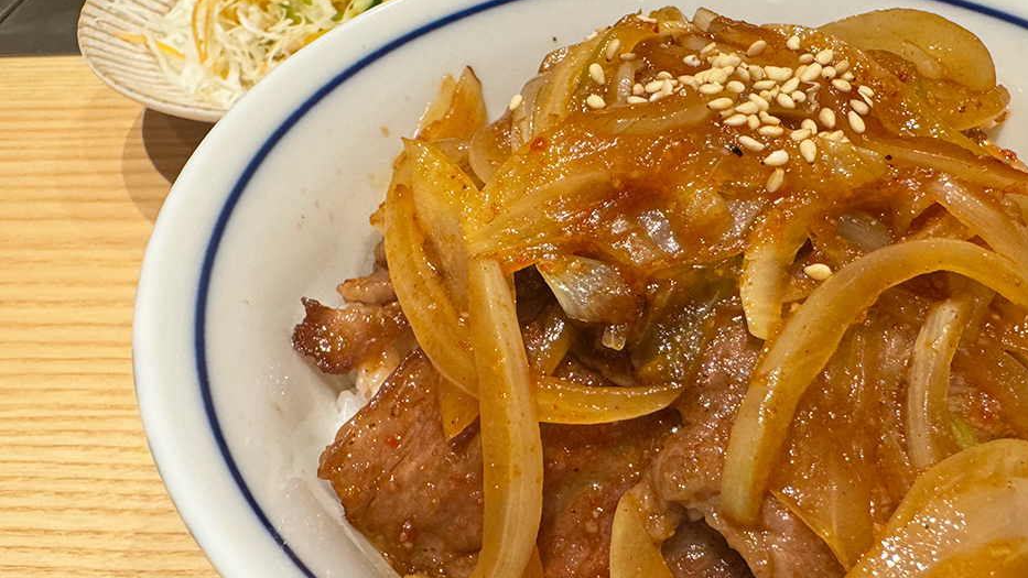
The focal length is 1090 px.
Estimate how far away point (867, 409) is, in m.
0.14
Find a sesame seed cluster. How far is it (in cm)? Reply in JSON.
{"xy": [757, 99], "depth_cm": 15.7}
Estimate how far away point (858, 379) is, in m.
0.14
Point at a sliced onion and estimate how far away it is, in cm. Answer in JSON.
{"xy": [499, 457], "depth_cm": 14.1}
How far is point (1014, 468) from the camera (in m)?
0.14
